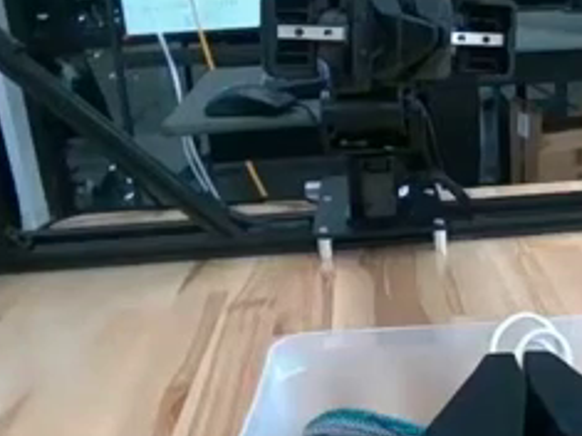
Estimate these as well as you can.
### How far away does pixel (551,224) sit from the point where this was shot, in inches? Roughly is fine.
30in or so.

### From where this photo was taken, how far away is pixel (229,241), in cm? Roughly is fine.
79cm.

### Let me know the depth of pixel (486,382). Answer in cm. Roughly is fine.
Roughly 9cm.

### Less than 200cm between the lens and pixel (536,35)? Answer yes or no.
Yes

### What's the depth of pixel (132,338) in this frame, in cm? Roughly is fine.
63cm, roughly.

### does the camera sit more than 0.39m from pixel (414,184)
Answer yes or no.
Yes

